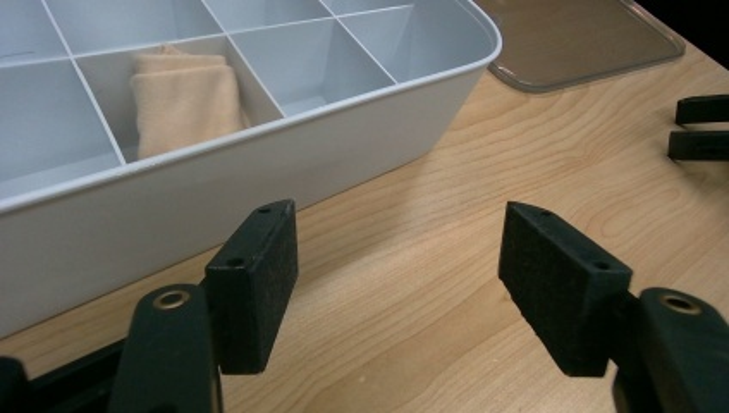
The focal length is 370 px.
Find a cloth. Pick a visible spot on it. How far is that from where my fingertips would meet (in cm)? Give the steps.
Where the fingertips would meet: at (396, 231), depth ≈ 11.4 cm
Cloth: at (184, 98), depth ≈ 15.5 cm
Ahead = object depth - fingertip depth = 15.5 - 11.4 = 4.1 cm
Right of the fingertips ≈ -8.5 cm
Down from the fingertips ≈ -5.3 cm
Distance = sqrt(ahead^2 + right^2 + down^2) = sqrt(4.1^2 + (-8.5)^2 + (-5.3)^2) = 10.8 cm
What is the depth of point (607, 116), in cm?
32.5
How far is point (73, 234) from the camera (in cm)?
10.8
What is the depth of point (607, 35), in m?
0.414
